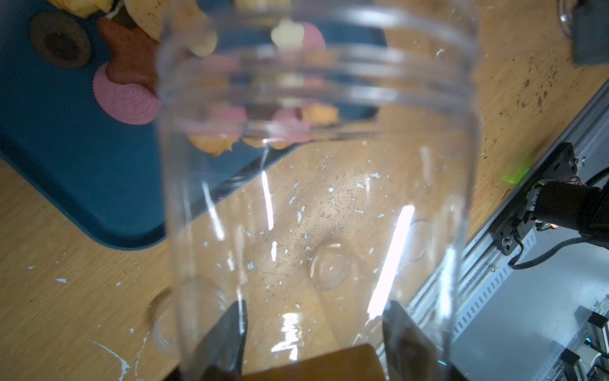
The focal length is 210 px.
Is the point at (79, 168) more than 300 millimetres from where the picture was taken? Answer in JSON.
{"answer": false}
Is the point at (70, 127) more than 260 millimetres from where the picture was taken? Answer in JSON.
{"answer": false}
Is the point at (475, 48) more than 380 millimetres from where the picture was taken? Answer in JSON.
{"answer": false}
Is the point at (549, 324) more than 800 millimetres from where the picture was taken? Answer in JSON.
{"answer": false}
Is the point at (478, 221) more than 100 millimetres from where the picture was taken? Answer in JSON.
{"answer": true}
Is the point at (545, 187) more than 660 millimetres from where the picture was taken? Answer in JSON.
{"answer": false}
